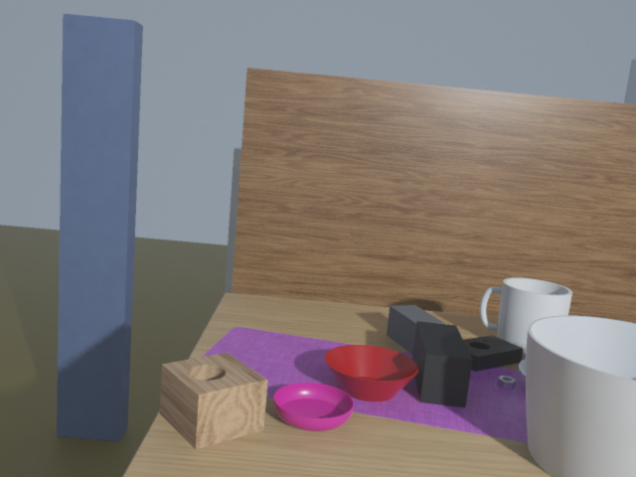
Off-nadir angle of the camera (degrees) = 80
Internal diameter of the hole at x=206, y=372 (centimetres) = 3.8
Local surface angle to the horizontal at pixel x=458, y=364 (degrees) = 90
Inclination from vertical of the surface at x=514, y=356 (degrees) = 0
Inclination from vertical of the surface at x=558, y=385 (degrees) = 6
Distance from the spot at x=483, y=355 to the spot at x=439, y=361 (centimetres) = 15.1
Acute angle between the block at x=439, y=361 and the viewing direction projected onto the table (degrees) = 3
